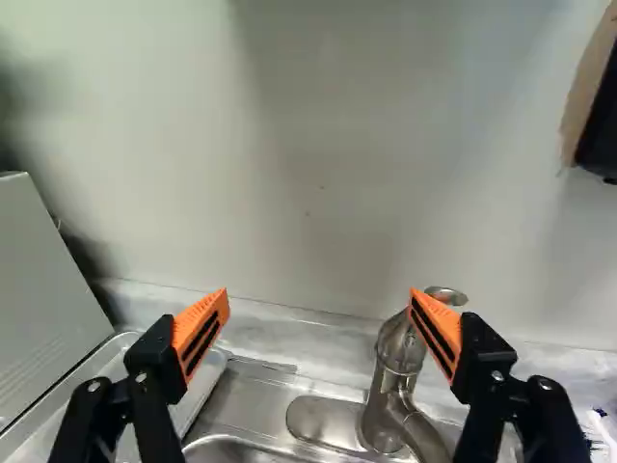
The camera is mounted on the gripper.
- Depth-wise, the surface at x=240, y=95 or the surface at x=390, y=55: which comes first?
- The surface at x=390, y=55
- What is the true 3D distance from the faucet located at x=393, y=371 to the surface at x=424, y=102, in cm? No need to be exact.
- 26 cm
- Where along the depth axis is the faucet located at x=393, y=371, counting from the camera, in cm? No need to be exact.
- 22 cm
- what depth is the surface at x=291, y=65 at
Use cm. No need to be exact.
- 23 cm
